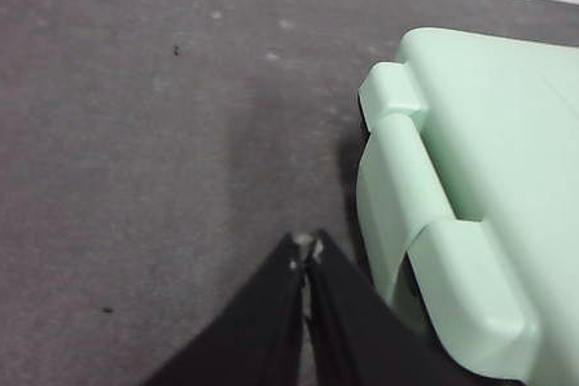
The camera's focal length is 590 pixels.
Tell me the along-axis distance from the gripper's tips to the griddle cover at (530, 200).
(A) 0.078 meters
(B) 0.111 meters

A

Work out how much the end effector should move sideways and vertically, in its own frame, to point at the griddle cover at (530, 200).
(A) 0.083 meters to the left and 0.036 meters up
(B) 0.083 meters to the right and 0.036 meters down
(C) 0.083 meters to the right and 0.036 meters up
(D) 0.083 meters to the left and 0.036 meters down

B

